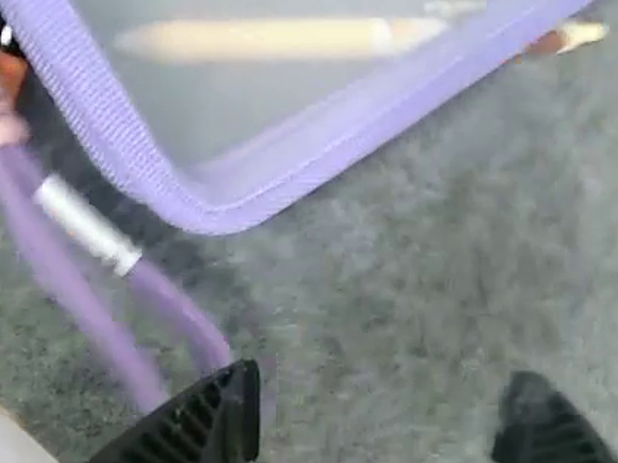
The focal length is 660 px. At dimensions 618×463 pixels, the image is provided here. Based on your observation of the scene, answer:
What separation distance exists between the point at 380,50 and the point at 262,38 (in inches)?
1.39

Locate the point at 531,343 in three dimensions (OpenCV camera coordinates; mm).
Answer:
(80, 40, 233)

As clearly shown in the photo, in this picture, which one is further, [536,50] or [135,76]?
[536,50]

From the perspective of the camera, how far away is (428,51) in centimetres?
20.0

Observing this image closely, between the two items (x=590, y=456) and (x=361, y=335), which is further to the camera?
(x=361, y=335)

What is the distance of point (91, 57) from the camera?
141mm

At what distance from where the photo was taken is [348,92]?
201 mm

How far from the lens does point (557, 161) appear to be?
0.734 feet

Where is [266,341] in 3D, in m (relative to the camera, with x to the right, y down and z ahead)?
(-0.013, 0.035, 0.206)

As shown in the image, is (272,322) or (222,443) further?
(272,322)

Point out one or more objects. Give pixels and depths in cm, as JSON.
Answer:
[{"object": "wooden pencil", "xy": [272, 35], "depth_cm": 18.9}]

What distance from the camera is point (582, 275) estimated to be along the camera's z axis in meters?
0.234

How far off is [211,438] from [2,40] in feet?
0.391

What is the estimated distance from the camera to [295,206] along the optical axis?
0.202 m

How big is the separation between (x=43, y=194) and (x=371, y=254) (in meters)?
0.099

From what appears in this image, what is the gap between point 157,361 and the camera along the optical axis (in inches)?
7.80

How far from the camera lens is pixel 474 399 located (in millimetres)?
230

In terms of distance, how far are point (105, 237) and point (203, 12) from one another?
0.067 meters
